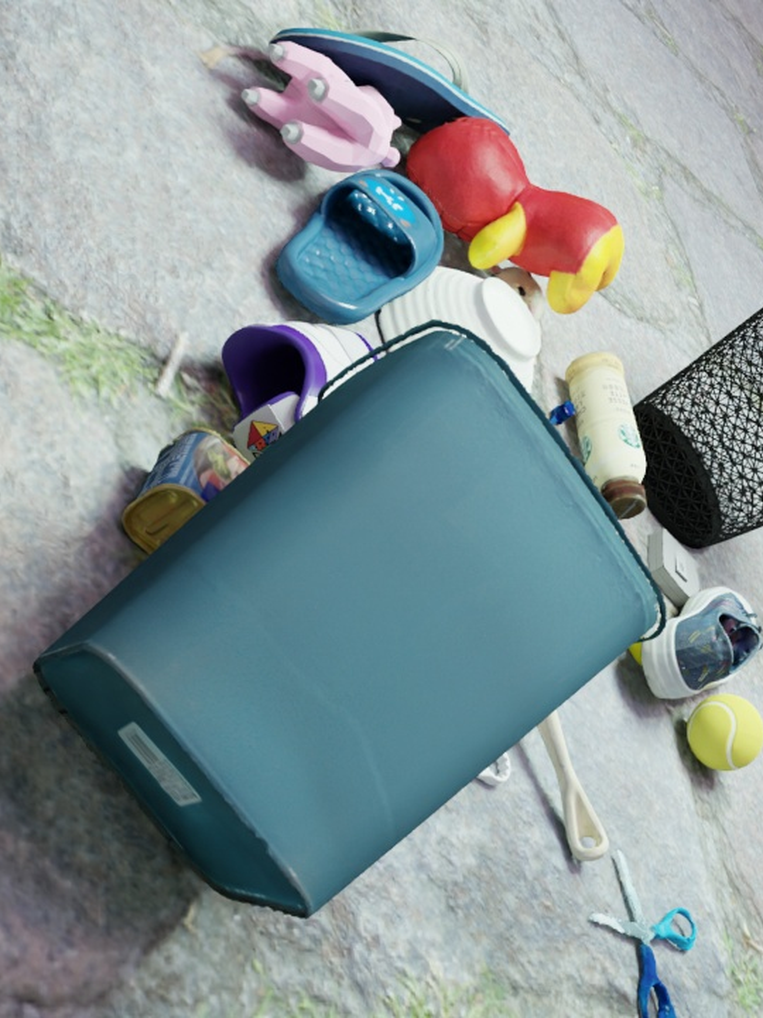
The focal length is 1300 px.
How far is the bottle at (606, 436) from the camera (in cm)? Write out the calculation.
Opposite edges: (587, 353), (629, 518)
Physical span across the line of sight ≈ 15.8 cm
Apparent span = √((629 − 587)² + (518 − 353)²) = 170 px
Distance = focal length × physical span / apparent span = 1300 × 15.8 / 170 = 120.8 cm
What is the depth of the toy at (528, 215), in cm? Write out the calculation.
Opposite edges: (417, 140), (607, 286)
Physical span across the line of sight ≈ 21.5 cm
Apparent span = √((607 − 417)² + (286 − 140)²) = 240 px
Distance = focal length × physical span / apparent span = 1300 × 21.5 / 240 = 116.5 cm
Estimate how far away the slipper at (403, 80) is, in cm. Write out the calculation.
Opposite edges: (271, 41), (505, 130)
Physical span across the line of sight ≈ 22.1 cm
Apparent span = √((505 − 271)² + (130 − 41)²) = 250 px
Distance = focal length × physical span / apparent span = 1300 × 22.1 / 250 = 114.9 cm
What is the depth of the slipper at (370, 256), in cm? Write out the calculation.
Opposite edges: (302, 306), (420, 189)
Physical span across the line of sight ≈ 12.9 cm
Apparent span = √((420 − 302)² + (306 − 189)²) = 166 px
Distance = focal length × physical span / apparent span = 1300 × 12.9 / 166 = 101.0 cm
